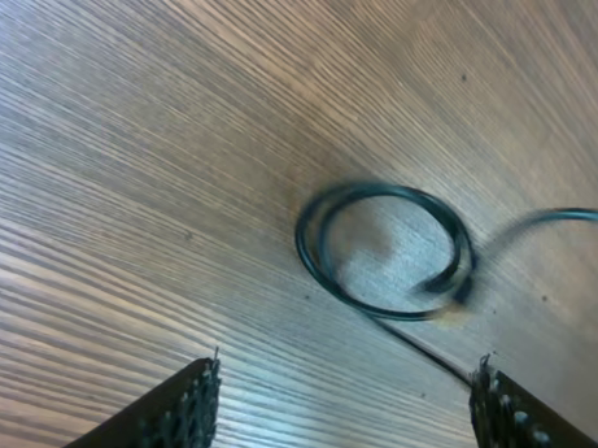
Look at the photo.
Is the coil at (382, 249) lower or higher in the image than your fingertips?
The coil at (382, 249) is higher in the image.

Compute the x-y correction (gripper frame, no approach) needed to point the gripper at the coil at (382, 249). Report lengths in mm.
The gripper should go 21 mm right and 61 mm down.

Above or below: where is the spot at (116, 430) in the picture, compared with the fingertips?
The spot at (116, 430) appears below the fingertips in the picture.

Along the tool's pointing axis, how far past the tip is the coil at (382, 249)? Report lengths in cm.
17.8 cm in the pointing direction.

